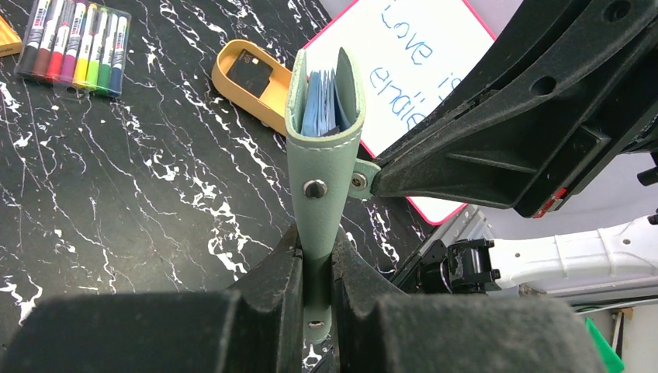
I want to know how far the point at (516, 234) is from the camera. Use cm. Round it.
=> roughly 77 cm
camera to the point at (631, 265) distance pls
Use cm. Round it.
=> roughly 41 cm
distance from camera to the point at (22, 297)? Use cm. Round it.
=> roughly 31 cm
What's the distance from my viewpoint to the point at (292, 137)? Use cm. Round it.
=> roughly 8 cm
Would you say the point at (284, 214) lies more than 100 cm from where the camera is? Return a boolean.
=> false
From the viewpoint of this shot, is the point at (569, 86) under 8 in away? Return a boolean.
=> true
